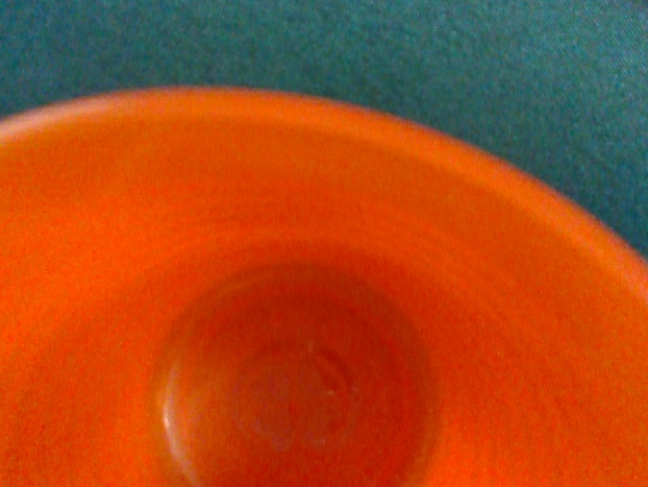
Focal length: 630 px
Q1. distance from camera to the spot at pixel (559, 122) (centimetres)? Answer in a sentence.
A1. The z-distance from the camera to the spot at pixel (559, 122) is 12 centimetres.

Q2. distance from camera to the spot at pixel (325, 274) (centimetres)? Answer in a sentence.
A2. The z-distance from the camera to the spot at pixel (325, 274) is 12 centimetres.

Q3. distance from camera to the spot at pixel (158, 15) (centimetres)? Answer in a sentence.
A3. The z-distance from the camera to the spot at pixel (158, 15) is 12 centimetres.

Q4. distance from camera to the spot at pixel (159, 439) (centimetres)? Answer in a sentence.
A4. The z-distance from the camera to the spot at pixel (159, 439) is 12 centimetres.

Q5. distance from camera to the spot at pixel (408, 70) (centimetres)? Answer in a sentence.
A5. The z-distance from the camera to the spot at pixel (408, 70) is 12 centimetres.

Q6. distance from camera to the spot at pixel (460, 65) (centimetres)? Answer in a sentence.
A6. The z-distance from the camera to the spot at pixel (460, 65) is 12 centimetres.

